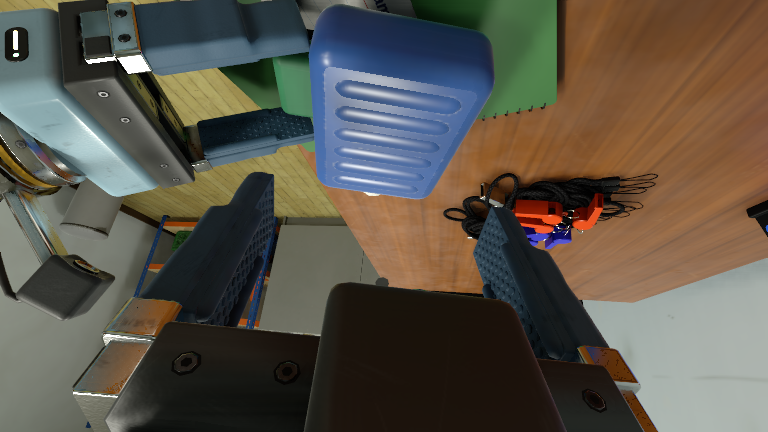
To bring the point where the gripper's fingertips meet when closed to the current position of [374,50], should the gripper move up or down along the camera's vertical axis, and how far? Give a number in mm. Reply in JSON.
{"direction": "up", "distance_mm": 69}

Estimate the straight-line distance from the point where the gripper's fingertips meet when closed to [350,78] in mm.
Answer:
62

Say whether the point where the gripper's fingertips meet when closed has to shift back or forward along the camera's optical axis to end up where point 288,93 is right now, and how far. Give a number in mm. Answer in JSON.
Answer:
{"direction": "forward", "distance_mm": 55}

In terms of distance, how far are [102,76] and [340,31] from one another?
101mm

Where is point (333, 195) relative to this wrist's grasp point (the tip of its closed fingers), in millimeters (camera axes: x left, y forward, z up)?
(62, 278, 26)

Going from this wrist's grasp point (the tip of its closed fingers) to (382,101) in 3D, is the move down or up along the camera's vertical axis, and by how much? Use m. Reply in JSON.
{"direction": "up", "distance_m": 0.054}

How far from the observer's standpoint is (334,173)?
0.758 feet

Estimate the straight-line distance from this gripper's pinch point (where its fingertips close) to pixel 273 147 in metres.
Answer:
0.12

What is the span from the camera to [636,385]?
0.09 metres

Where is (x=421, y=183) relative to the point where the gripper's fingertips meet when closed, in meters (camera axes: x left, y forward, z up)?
(-0.027, 0.075, 0.022)

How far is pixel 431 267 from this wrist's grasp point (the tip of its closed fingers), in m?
0.57

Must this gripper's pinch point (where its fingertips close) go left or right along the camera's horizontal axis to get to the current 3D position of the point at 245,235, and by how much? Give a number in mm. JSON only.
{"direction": "left", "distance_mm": 43}

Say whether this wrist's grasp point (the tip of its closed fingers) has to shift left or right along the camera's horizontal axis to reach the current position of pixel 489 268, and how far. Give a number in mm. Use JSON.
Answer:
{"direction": "right", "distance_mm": 46}

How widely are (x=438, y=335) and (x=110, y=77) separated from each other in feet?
0.57

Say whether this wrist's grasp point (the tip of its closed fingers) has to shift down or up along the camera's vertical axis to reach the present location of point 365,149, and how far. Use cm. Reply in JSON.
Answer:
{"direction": "up", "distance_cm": 3.9}

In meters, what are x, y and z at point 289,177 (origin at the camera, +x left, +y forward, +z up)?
(0.553, 2.033, 0.225)

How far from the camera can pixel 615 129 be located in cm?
27.8

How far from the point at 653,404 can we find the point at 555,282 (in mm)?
1041

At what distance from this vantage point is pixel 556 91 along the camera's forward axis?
0.23m

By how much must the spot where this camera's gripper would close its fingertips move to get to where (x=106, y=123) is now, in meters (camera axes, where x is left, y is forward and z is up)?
(0.130, 0.007, 0.044)
